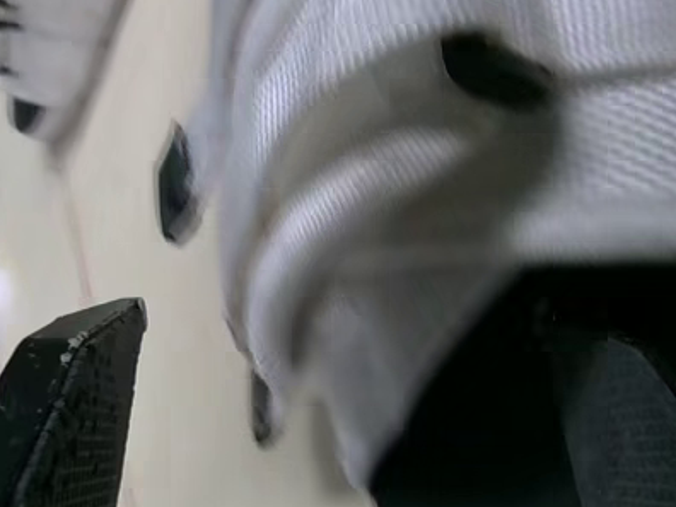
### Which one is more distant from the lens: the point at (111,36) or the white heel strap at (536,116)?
the point at (111,36)

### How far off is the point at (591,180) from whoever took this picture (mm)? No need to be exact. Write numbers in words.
seventy-five millimetres

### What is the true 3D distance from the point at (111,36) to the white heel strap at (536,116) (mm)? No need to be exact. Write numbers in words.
three hundred sixty-one millimetres

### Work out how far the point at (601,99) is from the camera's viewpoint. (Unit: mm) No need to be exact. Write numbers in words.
seventy-six millimetres

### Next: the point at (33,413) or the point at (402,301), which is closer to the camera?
the point at (33,413)

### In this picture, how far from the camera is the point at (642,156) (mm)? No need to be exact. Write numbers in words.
seventy-four millimetres

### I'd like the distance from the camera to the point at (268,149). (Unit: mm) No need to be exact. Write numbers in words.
seventy-six millimetres

